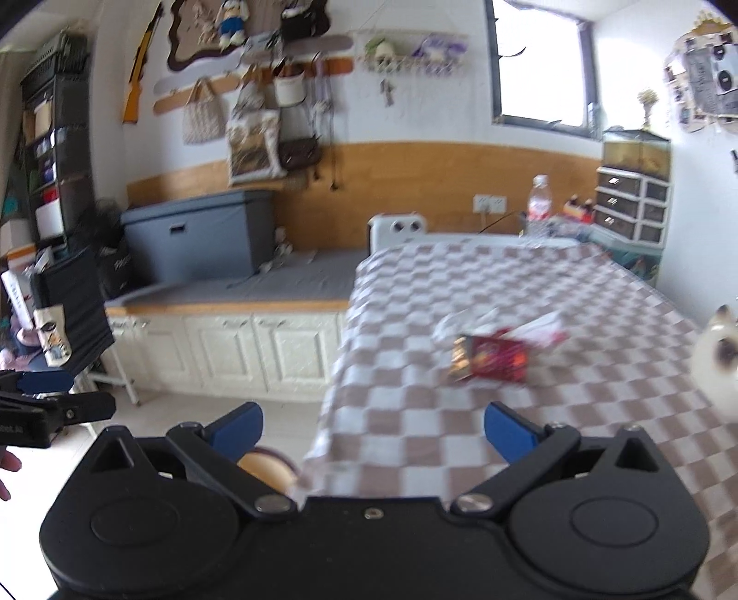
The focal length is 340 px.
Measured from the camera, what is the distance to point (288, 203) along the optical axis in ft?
5.344

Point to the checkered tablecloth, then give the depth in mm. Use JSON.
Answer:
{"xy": [415, 415], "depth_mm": 347}

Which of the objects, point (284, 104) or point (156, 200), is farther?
point (156, 200)

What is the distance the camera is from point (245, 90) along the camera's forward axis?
1.304 metres

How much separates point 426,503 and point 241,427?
0.076m

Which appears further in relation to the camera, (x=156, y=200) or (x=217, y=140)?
(x=156, y=200)

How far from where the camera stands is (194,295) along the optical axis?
4.307 feet

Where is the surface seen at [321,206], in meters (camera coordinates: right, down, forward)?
(-0.275, -0.571, 1.639)

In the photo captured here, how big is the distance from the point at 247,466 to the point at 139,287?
4.335 ft

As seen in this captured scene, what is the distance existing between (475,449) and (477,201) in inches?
60.23

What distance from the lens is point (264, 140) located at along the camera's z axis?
141.1 centimetres

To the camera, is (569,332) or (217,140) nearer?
(569,332)

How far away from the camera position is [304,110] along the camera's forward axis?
1.413 meters

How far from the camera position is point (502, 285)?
26.34 inches

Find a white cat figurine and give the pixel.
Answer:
(719,364)

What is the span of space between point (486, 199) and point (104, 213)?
1.980m

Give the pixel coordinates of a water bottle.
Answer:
[539, 203]

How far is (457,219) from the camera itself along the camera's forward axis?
5.363ft

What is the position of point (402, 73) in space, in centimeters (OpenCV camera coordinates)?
(12.5, -118.1, 132.7)

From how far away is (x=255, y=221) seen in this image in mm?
1415
